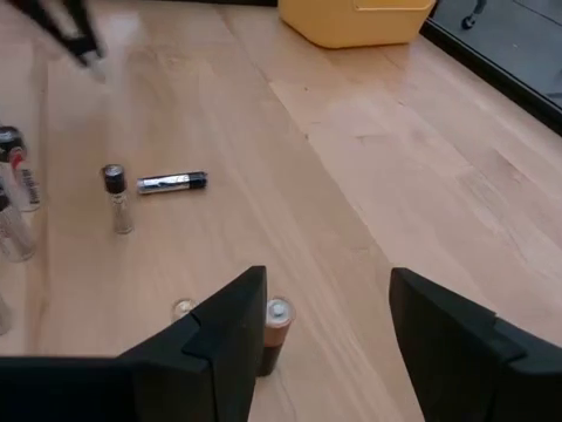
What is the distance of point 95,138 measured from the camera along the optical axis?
10.76 inches

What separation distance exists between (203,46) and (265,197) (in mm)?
233

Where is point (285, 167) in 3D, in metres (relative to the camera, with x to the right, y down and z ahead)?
(0.003, -0.033, 0.287)

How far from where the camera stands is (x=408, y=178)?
11.94 inches

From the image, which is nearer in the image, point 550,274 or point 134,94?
point 550,274

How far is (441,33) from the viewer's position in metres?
0.533

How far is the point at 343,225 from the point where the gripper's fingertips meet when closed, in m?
0.148

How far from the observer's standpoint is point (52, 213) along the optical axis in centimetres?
22.2

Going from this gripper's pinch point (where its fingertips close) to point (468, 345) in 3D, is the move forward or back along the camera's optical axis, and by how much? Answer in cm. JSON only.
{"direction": "back", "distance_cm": 4.3}

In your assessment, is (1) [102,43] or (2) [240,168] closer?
(2) [240,168]

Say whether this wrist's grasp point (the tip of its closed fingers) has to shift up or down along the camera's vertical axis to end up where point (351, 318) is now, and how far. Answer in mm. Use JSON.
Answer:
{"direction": "down", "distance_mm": 39}

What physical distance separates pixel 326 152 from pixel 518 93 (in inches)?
11.76

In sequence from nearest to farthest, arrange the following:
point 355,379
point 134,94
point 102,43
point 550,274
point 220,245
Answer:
point 355,379 → point 220,245 → point 550,274 → point 134,94 → point 102,43

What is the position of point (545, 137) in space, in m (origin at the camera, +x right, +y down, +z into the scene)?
(0.285, -0.079, 0.396)

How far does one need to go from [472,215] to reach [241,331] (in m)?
0.262

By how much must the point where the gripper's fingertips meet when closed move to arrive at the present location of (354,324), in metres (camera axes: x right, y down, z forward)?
(0.025, 0.041, 0.094)

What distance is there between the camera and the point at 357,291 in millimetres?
218

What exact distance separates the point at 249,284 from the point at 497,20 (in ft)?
15.617

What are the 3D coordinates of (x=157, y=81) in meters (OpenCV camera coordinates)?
(-0.110, -0.115, 0.342)

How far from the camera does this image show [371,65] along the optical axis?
17.79 inches

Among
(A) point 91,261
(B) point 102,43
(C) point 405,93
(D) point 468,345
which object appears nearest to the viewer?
(D) point 468,345

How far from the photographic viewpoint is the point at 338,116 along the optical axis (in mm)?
354

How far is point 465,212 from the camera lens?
0.932ft

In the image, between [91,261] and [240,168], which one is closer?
[91,261]

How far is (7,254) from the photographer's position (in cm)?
19.4
